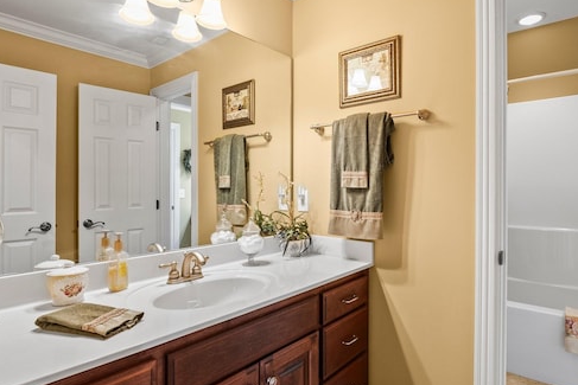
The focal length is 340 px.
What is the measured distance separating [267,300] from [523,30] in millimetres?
3060

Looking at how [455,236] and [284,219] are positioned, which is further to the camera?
[284,219]

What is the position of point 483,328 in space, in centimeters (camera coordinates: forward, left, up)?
(140, -83, -58)

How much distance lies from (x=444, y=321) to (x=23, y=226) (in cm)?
172

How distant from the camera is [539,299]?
255cm

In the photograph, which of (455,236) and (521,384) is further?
(521,384)

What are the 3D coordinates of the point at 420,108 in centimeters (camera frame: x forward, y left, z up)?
(160, -64, 41)

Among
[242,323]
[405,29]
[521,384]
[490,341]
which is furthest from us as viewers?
[521,384]

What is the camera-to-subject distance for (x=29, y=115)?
48.8 inches

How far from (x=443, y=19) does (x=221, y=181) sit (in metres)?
1.37

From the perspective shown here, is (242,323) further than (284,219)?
No

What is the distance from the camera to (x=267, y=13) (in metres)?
2.04

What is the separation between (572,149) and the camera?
8.00ft

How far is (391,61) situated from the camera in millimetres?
1687

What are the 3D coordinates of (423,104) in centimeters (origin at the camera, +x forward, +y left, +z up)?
(159, -65, 42)

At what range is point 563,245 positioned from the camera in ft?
8.15

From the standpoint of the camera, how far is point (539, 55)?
2.62m

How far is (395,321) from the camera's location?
1696mm

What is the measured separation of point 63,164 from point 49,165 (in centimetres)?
4

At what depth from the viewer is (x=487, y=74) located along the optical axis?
1.38m

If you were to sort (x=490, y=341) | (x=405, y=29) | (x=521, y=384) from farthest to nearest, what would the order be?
(x=521, y=384)
(x=405, y=29)
(x=490, y=341)

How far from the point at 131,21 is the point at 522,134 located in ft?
9.33

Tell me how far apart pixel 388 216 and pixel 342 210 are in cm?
24
